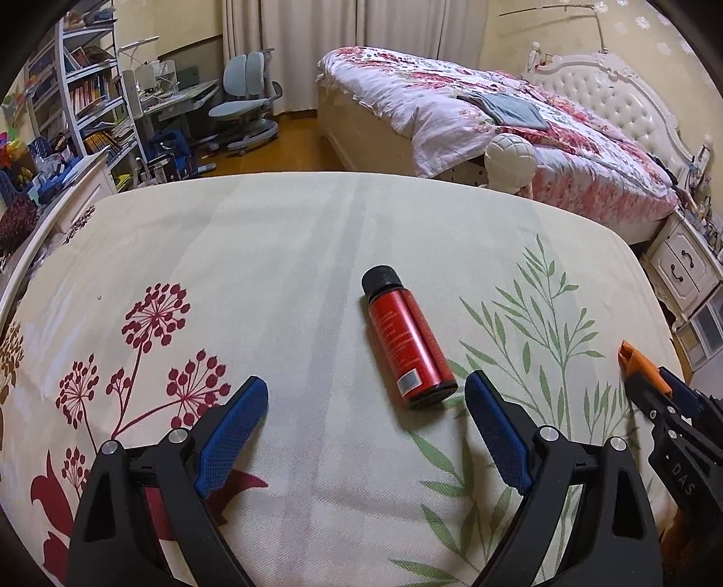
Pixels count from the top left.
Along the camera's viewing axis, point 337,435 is 4.2 inches out.
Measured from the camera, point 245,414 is 3.6 inches away.
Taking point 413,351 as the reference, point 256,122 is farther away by 66.4 inches.
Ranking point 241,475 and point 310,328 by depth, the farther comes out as point 310,328.
